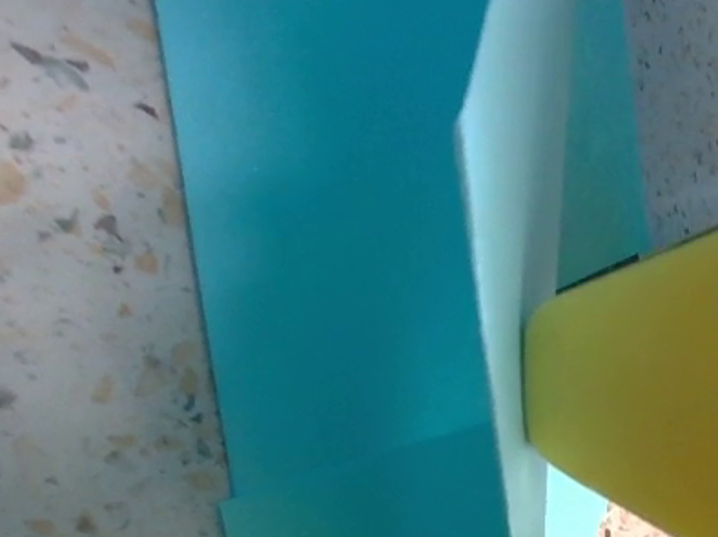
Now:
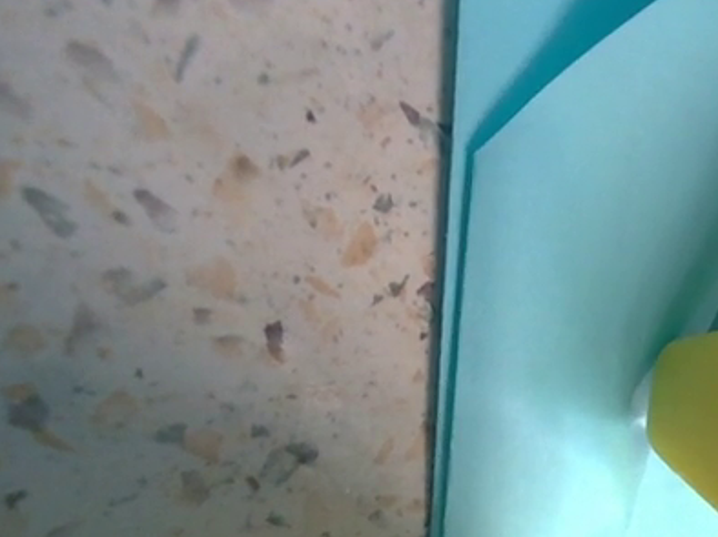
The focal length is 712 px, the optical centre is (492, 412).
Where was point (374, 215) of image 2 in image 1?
[13, 154]
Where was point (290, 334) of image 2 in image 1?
out of view
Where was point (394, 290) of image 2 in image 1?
[63, 225]
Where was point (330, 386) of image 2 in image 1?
[9, 326]
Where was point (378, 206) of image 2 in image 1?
[15, 145]
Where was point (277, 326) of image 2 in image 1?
out of view
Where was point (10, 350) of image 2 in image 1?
out of view
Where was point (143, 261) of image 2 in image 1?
out of view
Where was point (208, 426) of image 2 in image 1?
out of view
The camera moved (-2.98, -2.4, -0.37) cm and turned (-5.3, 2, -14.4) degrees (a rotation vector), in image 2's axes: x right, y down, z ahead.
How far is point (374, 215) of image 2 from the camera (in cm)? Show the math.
Same point in image 1: (13, 154)
Lens distortion: small
With the camera's turn undone = (13, 154) rotated by (5.3, -2, 14.4) degrees = (46, -55)
Shift in x = 46 − 374 = -328 px
Pixels from centre = 46 − 492 = -446 px
Depth = (focal length × move right − pixels from centre × move ahead) ÷ shift = (712 × (-2.98) − (-446) × (-0.37)) ÷ (-328) = (-2121.76 − 165.02) ÷ (-328) = -2286.78 ÷ (-328) = 7.0 cm
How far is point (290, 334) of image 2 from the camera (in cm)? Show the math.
Same point in image 1: out of view, so can't triangulate
Estimated depth ≈ 6.5 cm
